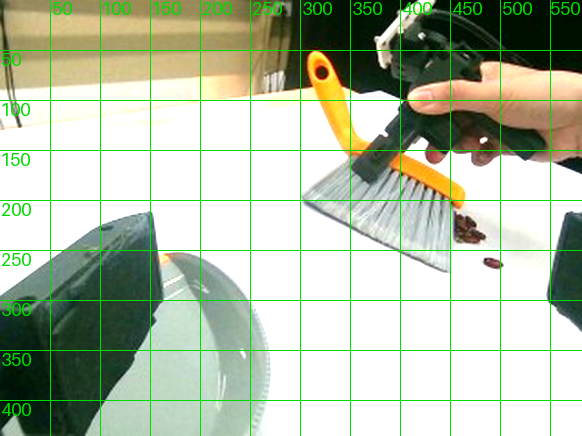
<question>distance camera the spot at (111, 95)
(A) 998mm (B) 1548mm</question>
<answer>B</answer>
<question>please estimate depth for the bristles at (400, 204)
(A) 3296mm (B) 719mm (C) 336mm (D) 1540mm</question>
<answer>C</answer>
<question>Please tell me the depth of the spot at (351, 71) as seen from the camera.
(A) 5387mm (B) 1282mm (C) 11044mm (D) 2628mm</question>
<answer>B</answer>
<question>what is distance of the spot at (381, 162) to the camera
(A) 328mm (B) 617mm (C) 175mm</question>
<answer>A</answer>
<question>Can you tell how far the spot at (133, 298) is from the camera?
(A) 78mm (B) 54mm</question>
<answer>A</answer>
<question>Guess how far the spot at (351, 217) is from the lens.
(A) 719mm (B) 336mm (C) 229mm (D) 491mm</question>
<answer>B</answer>
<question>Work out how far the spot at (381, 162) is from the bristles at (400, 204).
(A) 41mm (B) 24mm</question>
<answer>A</answer>
